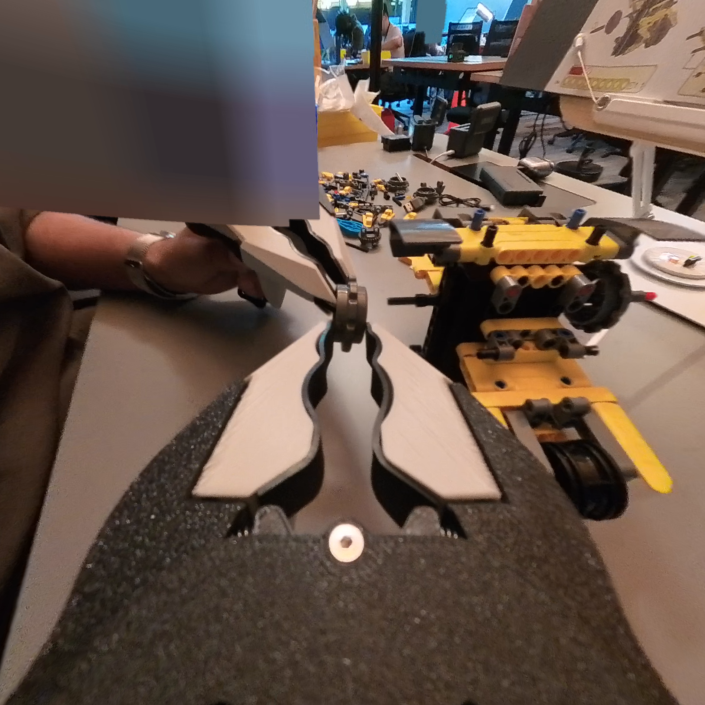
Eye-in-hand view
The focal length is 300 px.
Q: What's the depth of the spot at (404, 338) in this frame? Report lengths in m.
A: about 0.269 m
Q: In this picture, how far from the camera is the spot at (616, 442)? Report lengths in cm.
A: about 12.1 cm
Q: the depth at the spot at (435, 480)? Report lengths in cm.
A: about 6.6 cm
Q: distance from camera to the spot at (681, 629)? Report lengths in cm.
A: about 13.4 cm
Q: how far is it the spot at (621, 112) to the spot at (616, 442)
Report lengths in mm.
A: about 309 mm
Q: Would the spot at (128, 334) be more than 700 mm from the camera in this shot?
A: no
